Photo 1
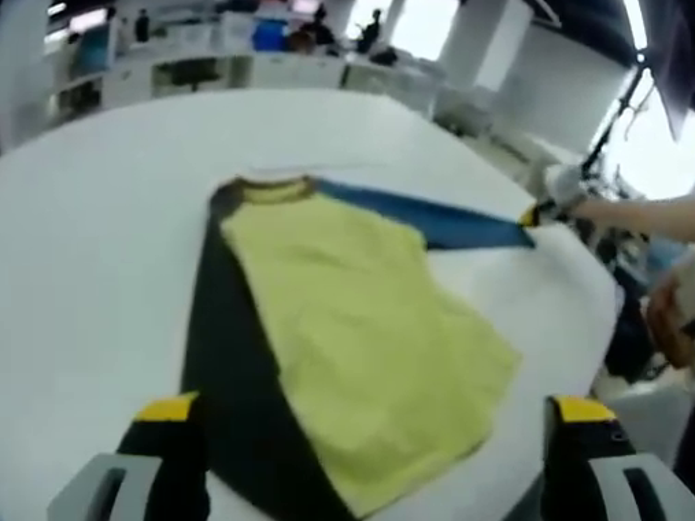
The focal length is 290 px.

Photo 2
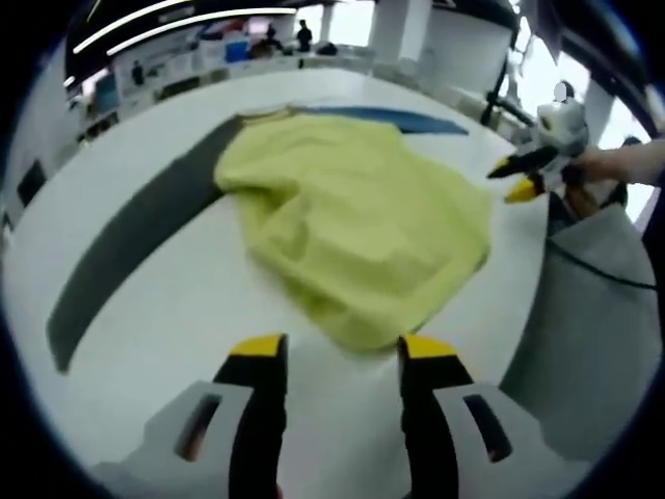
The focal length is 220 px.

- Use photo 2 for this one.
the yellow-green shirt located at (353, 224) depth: 19.4 centimetres
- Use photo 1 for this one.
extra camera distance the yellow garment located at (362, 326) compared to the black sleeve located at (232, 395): 9.9 centimetres
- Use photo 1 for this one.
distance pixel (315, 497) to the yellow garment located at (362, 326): 17.5 centimetres
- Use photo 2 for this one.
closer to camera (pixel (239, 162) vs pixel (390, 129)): pixel (239, 162)
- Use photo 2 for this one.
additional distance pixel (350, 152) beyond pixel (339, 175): 3.7 centimetres
